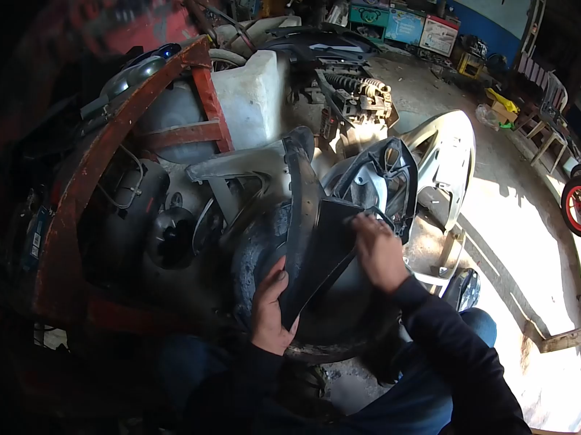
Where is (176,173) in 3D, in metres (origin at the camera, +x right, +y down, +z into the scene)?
(-0.596, -0.234, 1.046)

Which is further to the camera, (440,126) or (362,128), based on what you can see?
(362,128)

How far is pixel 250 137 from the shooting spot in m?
0.942

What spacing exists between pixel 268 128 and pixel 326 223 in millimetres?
668

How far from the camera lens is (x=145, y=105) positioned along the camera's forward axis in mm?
361

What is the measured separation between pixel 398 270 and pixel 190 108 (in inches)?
36.64

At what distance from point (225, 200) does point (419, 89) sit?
5.602ft

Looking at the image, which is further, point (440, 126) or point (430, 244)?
point (430, 244)

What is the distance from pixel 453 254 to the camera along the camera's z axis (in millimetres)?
789

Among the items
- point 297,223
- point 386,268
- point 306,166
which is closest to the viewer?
point 386,268

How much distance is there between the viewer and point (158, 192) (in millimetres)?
801

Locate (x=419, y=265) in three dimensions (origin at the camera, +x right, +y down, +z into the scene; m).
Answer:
(0.518, 0.194, 0.780)

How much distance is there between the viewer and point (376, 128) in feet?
2.250

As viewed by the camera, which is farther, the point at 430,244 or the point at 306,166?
the point at 430,244

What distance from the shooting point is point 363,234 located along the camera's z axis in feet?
1.175

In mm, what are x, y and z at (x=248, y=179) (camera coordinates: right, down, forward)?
(-143, -127, 738)

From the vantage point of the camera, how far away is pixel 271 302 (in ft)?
0.984

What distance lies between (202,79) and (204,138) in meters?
0.268

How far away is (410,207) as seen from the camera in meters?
0.710

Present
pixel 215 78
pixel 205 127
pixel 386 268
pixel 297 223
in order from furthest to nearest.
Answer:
pixel 205 127 > pixel 215 78 > pixel 297 223 > pixel 386 268

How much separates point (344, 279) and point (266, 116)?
682 millimetres

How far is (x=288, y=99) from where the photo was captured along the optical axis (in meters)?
1.237

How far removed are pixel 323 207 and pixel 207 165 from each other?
1.563 ft
